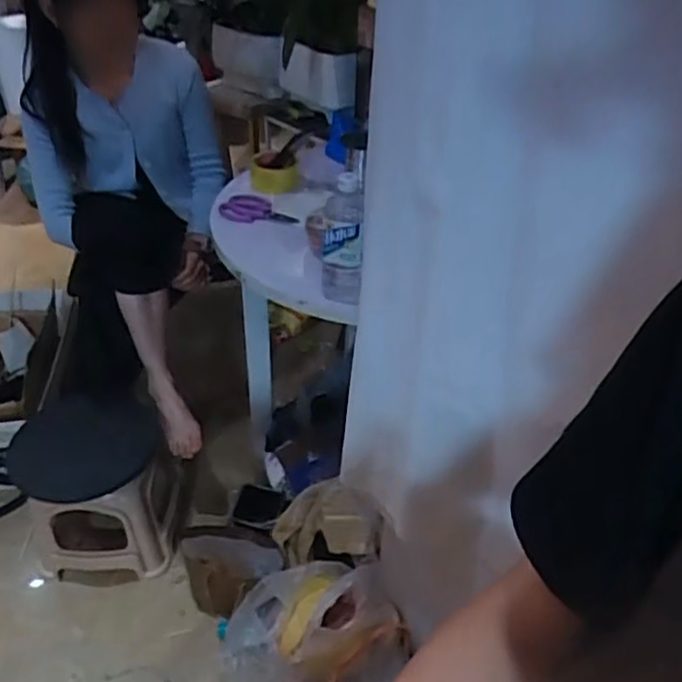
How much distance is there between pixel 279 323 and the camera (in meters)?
2.06

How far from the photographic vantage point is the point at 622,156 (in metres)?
0.79

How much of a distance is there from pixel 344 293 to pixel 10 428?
0.91 metres

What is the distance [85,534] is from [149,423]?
275mm

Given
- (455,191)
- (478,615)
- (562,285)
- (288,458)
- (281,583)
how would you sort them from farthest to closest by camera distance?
(288,458), (281,583), (562,285), (455,191), (478,615)

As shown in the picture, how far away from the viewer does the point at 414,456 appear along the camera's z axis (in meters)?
0.91

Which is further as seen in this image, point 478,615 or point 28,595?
point 28,595

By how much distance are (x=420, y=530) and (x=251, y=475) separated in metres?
0.91

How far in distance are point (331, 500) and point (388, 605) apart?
208 millimetres

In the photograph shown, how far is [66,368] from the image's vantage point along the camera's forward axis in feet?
5.01

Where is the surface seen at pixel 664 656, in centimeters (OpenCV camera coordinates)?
(10.4, 10.1, 21.7)

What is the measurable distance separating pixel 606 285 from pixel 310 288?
1.791 feet

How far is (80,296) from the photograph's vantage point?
1566mm

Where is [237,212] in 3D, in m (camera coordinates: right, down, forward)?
(-0.195, -0.243, 1.274)

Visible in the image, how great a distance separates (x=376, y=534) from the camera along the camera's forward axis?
1153 millimetres

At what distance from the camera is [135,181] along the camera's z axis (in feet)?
5.00

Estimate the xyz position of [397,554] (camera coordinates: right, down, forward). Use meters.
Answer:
(0.095, 0.360, 1.138)

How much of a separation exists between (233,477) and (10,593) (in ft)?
1.81

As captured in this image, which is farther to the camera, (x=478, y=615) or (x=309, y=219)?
(x=309, y=219)

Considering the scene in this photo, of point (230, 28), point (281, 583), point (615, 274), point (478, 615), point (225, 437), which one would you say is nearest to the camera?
point (478, 615)

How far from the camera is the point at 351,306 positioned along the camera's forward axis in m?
1.05

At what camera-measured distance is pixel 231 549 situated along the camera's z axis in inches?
52.89

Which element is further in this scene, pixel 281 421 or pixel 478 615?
pixel 281 421
